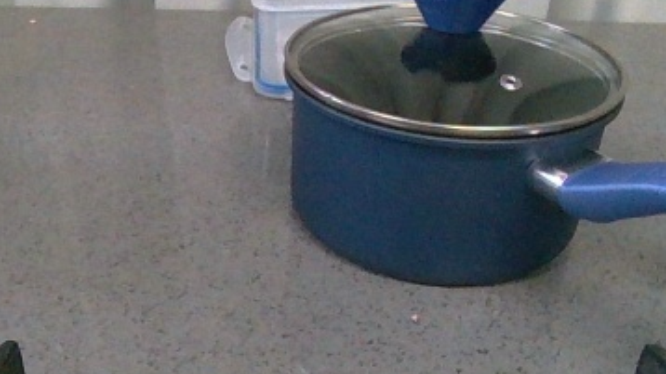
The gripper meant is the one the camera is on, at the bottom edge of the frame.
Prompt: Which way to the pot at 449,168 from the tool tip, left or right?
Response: In this image, the pot at 449,168 sits on the gripper's right.

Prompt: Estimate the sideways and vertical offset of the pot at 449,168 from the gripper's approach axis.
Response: The alignment correction needed for the pot at 449,168 in the tool frame is 7.6 cm to the right and 8.1 cm down.

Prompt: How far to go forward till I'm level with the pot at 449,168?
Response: The pot at 449,168 lies ahead of the gripper tips, along the gripper axis, by 21.0 cm.

